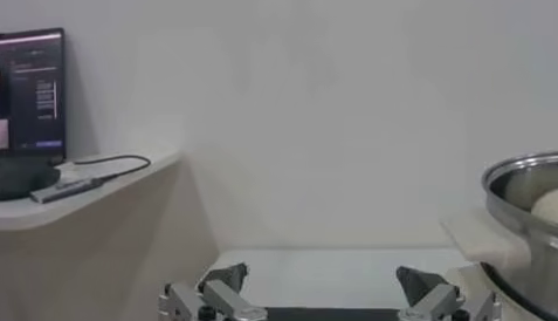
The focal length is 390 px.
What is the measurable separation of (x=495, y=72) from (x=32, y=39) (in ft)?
2.846

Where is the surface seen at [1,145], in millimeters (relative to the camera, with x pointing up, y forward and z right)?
(28, 806, -550)

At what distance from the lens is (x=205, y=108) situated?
74.9 cm

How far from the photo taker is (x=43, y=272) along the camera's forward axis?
92.5cm

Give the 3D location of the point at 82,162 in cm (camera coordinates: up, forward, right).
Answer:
(-0.4, 71.9, -35.2)

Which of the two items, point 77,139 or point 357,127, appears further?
point 77,139

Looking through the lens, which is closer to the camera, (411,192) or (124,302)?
(411,192)

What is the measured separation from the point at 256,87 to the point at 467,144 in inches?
15.21

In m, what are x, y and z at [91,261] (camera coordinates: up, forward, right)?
(-0.228, 0.884, -0.418)

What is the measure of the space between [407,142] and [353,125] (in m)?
0.099

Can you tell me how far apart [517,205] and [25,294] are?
106.8 centimetres

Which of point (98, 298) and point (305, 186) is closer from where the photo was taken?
point (305, 186)

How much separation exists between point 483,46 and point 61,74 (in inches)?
30.60

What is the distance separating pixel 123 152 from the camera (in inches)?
31.81

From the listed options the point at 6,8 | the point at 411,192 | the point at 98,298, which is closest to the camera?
the point at 411,192

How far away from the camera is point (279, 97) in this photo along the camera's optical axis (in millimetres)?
709

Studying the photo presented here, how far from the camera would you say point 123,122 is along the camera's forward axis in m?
0.798

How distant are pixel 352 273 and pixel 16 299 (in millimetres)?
840

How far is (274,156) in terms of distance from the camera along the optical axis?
0.731 meters

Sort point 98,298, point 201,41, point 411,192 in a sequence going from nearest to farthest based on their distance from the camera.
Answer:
point 411,192
point 201,41
point 98,298

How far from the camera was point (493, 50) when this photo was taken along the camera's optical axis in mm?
607

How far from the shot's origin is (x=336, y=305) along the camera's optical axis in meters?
0.552

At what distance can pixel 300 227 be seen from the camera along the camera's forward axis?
29.25 inches
